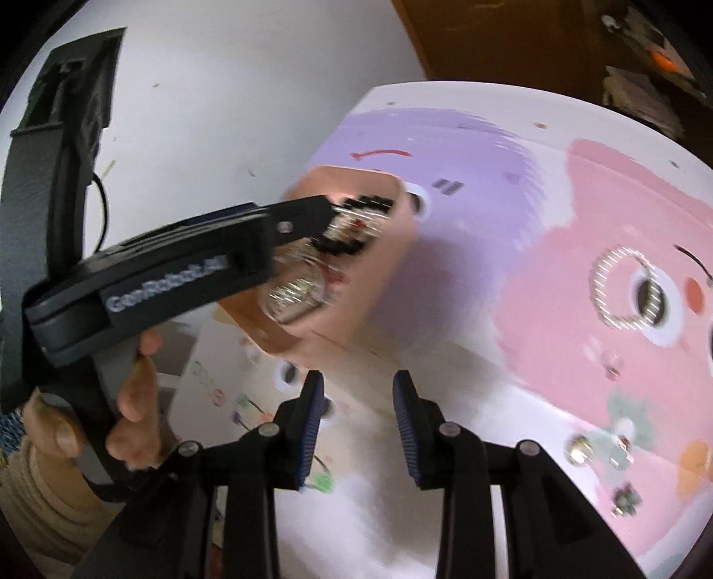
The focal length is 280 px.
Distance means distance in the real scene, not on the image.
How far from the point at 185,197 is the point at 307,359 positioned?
0.631 metres

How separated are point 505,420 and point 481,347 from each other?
0.056m

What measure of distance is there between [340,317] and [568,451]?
0.195 metres

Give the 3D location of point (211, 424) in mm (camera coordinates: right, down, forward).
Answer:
(-168, 136, 262)

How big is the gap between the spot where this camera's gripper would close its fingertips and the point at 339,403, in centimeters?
9.3

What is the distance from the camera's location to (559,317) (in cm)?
16.0

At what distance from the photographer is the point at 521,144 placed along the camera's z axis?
22.4cm

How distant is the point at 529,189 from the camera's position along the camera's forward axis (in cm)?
20.4

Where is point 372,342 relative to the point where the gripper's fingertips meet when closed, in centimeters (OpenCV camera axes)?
(1.1, -0.8, 8.9)

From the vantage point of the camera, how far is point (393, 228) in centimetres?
20.1

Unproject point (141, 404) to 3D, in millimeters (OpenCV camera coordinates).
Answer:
(-102, 46, 92)

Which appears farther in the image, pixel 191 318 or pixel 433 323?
pixel 191 318

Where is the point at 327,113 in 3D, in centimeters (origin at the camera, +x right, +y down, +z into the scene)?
(-10.4, -67.5, 77.4)

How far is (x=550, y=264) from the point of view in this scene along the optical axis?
176 mm

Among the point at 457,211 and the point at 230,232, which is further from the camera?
the point at 457,211

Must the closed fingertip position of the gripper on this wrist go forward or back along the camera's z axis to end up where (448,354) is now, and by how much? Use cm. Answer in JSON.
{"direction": "forward", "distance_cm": 6.0}

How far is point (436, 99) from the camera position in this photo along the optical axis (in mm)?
310

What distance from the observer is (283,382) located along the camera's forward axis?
241 mm

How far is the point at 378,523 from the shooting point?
15.9cm

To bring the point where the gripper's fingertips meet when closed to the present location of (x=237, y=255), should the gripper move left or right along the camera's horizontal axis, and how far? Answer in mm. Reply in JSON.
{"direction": "left", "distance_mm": 36}

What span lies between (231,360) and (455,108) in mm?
436

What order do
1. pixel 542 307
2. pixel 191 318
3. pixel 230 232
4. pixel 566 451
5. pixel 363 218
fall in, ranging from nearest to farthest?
1. pixel 230 232
2. pixel 566 451
3. pixel 542 307
4. pixel 363 218
5. pixel 191 318

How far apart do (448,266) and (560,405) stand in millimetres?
141

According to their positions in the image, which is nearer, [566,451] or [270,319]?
[566,451]

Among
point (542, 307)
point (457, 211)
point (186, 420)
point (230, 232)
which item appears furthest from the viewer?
point (186, 420)

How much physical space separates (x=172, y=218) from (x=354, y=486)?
71.3cm

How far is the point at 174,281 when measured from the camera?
61 mm
